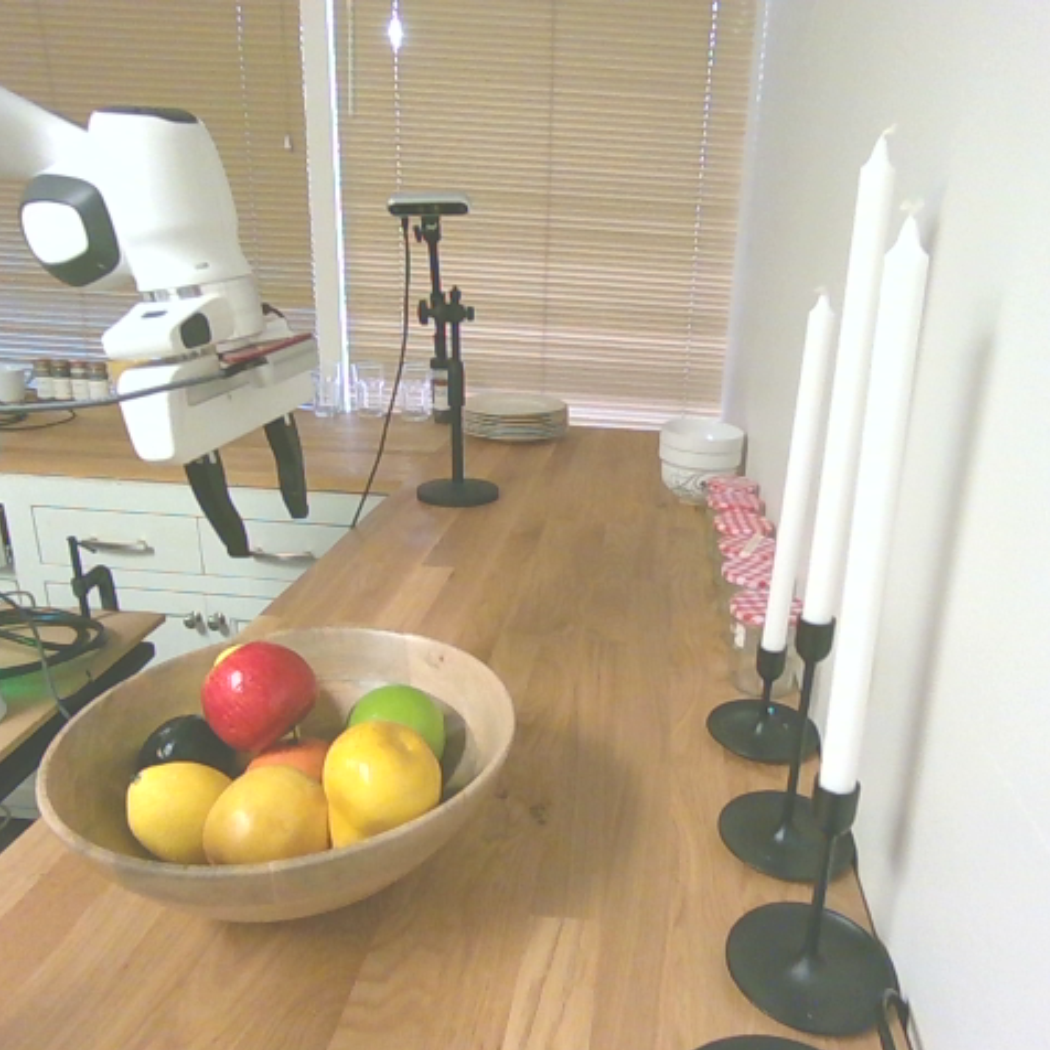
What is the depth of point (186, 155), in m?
0.638
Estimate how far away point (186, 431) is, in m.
0.661
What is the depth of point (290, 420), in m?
0.792
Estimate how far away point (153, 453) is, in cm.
65.1
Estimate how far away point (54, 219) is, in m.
0.657
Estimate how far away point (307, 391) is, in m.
0.806
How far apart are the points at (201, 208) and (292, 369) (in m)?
0.167
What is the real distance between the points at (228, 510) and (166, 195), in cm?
24.4
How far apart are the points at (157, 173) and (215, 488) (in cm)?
23.8
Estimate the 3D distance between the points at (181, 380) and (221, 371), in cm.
4.9
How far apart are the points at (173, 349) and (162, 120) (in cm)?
16.7
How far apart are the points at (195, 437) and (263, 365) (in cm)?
11.1
